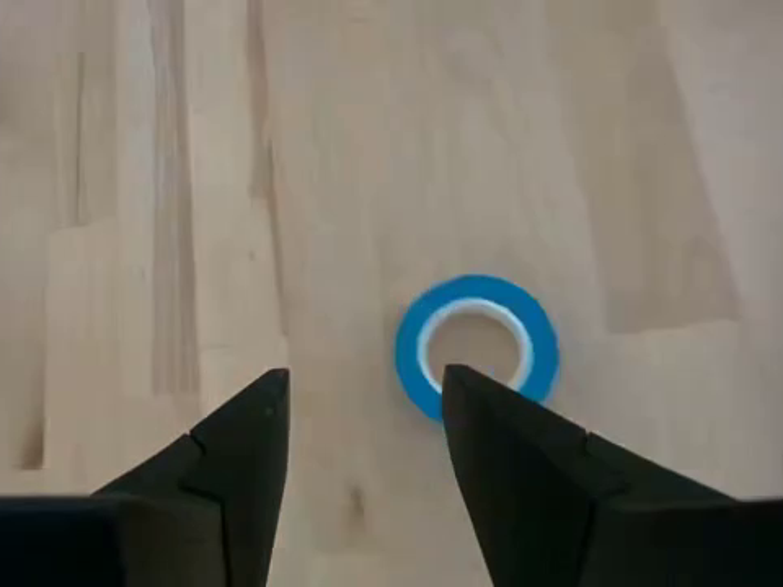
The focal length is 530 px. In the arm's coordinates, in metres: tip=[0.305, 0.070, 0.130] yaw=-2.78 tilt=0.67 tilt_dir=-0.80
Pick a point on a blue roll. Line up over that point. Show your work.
Blue roll: pixel (477, 346)
Where the gripper would land: (422, 407)
Gap right in the image ≈ 0.022 m
Gap up in the image ≈ 0.026 m
Image right, in the arm's axes = (cos(yaw), sin(yaw)) = (cos(-2.78), sin(-2.78)) = (-0.935, -0.354)
Image up, in the arm's axes = (-sin(yaw), cos(yaw)) = (0.354, -0.935)
Move = gap right × image right + gap up × image up = 0.022 × (-0.935, -0.354) + 0.026 × (0.354, -0.935) = (-0.011, -0.032) m
New position = tip + move = (0.305, 0.070) + (-0.011, -0.032) = (0.294, 0.038) m
Distance to move = √((-0.011)² + (-0.032)²) = 0.034 m
Lined up to begin with (within 0.02 m)? 0.034 ≥ 0.02, so no
